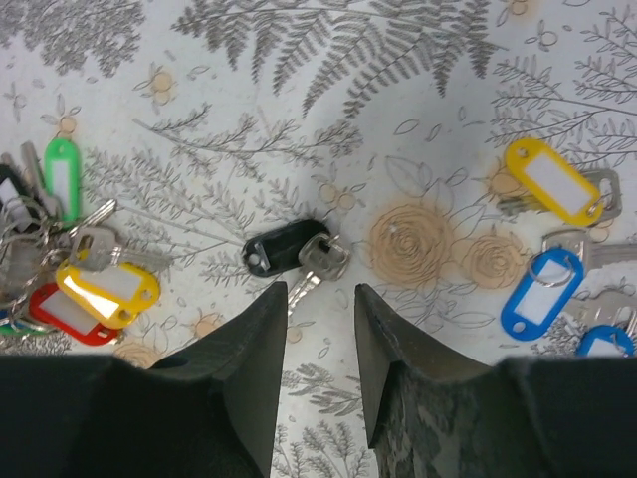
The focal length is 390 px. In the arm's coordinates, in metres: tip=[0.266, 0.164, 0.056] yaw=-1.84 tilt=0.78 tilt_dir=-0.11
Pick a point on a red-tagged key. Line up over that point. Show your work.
Red-tagged key: at (52, 308)
Spot straight below the gripper: (336, 270)
Offset right in the image ~ -0.155 m
Offset up in the image ~ -0.022 m
Image right, in the arm's axes = (cos(yaw), sin(yaw)) = (cos(-1.84), sin(-1.84)) = (-0.266, -0.964)
Image up, in the arm's axes = (-sin(yaw), cos(yaw)) = (0.964, -0.266)
Move = offset right * image right + offset up * image up = -0.155 * (-0.266, -0.964) + (-0.022) * (0.964, -0.266) = (0.020, 0.155) m
Target = tip + move = (0.266, 0.164) + (0.020, 0.155) = (0.286, 0.319) m
Distance to move = sqrt(0.020**2 + 0.155**2) = 0.156 m
Lined up before the move (within 0.02 m)? 0.156 >= 0.02, so no
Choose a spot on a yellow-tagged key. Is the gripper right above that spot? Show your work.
Yellow-tagged key: at (551, 179)
Spot straight below the gripper: (336, 270)
Offset right in the image ~ 0.097 m
Offset up in the image ~ 0.043 m
Image right, in the arm's axes = (cos(yaw), sin(yaw)) = (cos(-1.84), sin(-1.84)) = (-0.266, -0.964)
Image up, in the arm's axes = (-sin(yaw), cos(yaw)) = (0.964, -0.266)
Move = offset right * image right + offset up * image up = 0.097 * (-0.266, -0.964) + 0.043 * (0.964, -0.266) = (0.016, -0.105) m
Target = tip + move = (0.266, 0.164) + (0.016, -0.105) = (0.282, 0.059) m
Distance to move = sqrt(0.016**2 + (-0.105)**2) = 0.106 m
Lined up (within 0.02 m)? 0.106 >= 0.02, so no
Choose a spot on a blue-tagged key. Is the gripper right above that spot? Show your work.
Blue-tagged key: at (544, 289)
Spot straight below the gripper: (336, 270)
Offset right in the image ~ 0.098 m
Offset up in the image ~ -0.007 m
Image right, in the arm's axes = (cos(yaw), sin(yaw)) = (cos(-1.84), sin(-1.84)) = (-0.266, -0.964)
Image up, in the arm's axes = (-sin(yaw), cos(yaw)) = (0.964, -0.266)
Move = offset right * image right + offset up * image up = 0.098 * (-0.266, -0.964) + (-0.007) * (0.964, -0.266) = (-0.033, -0.093) m
Target = tip + move = (0.266, 0.164) + (-0.033, -0.093) = (0.233, 0.071) m
Distance to move = sqrt((-0.033)**2 + (-0.093)**2) = 0.099 m
Lined up (within 0.02 m)? 0.099 >= 0.02, so no
